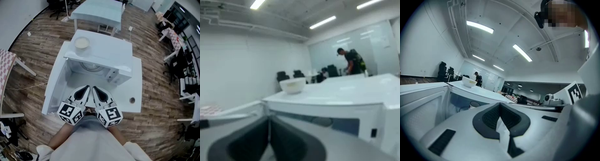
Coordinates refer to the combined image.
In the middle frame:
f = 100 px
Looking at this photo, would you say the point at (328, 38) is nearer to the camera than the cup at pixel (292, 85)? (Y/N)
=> N.
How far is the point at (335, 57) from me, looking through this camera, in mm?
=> 4963
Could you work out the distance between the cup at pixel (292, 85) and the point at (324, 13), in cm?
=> 556.0
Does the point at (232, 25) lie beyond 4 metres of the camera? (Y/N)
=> N.
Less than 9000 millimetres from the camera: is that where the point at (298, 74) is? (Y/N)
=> Y.
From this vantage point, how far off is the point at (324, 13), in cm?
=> 452.8
